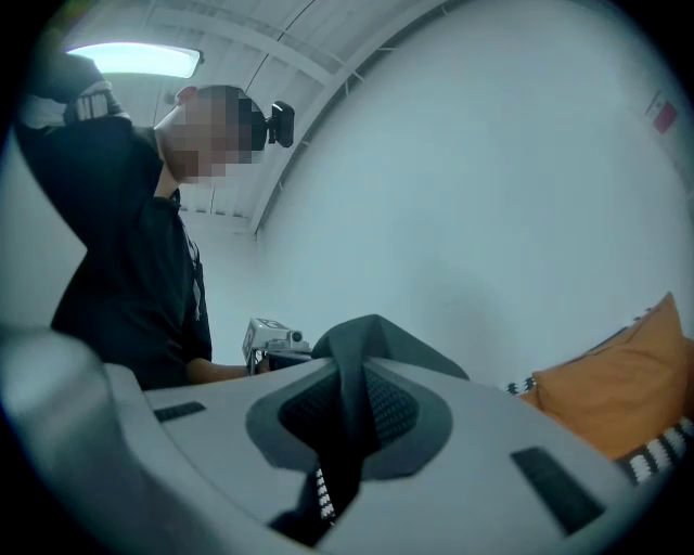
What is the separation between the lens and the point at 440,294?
542mm

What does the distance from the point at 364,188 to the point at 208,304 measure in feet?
5.424

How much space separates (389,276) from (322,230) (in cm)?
55.4

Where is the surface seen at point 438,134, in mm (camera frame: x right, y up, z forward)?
(376, 595, 508)

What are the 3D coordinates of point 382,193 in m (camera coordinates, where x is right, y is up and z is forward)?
(0.156, 0.391, 0.714)

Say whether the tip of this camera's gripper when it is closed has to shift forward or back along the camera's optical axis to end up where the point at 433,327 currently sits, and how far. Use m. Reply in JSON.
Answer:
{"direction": "forward", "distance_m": 0.446}

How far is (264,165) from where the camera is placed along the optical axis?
1.304 metres

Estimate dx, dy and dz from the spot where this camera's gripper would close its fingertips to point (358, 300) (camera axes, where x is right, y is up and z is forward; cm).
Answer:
(5.4, -6.8, 69.5)

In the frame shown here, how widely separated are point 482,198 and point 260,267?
77.75 inches

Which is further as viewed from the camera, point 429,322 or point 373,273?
point 373,273

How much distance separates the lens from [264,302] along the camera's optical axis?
5.375ft

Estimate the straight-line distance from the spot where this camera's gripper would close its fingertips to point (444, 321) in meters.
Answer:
0.556

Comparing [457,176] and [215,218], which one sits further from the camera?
[215,218]

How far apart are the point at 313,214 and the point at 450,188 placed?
85.2cm

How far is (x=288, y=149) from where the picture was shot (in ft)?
3.726

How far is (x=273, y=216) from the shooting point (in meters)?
1.567

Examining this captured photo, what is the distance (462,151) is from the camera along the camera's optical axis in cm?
45.7

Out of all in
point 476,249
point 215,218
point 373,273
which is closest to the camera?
point 476,249

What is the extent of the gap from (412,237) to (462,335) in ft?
1.334

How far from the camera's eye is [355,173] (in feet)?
2.728

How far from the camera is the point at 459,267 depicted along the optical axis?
0.500m

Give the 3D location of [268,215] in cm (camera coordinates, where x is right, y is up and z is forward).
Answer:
(-91.4, 69.6, 168.6)

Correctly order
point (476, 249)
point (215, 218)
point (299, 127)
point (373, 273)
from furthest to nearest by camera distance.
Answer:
1. point (215, 218)
2. point (299, 127)
3. point (373, 273)
4. point (476, 249)

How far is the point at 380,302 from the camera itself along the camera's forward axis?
71.6 centimetres

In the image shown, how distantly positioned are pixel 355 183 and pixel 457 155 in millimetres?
523

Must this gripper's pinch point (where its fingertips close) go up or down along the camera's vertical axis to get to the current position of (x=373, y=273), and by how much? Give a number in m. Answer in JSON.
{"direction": "up", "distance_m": 0.066}
